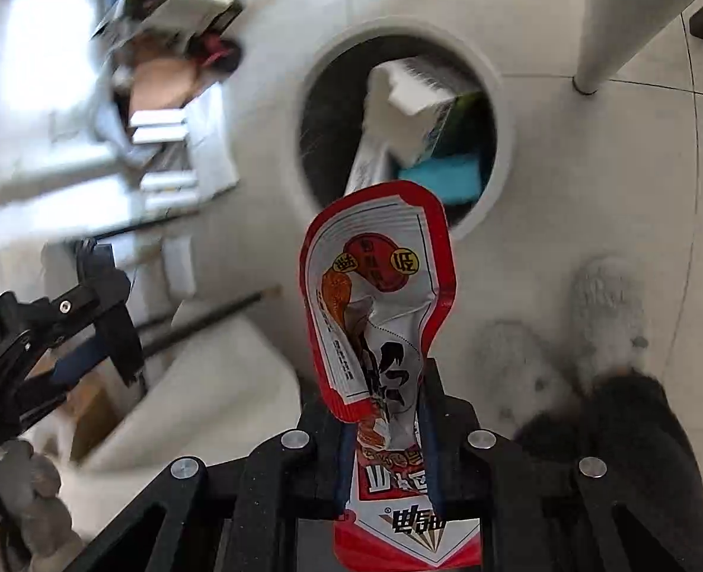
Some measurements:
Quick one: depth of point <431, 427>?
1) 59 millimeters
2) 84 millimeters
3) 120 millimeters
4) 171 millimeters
2
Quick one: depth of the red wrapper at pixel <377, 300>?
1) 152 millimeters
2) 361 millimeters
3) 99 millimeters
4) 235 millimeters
3
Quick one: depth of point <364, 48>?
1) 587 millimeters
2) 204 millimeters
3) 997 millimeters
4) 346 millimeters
4
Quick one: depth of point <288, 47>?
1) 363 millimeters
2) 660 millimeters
2
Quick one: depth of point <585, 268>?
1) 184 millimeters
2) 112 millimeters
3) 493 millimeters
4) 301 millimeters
3
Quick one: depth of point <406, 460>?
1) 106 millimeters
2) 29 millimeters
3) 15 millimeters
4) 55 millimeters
1
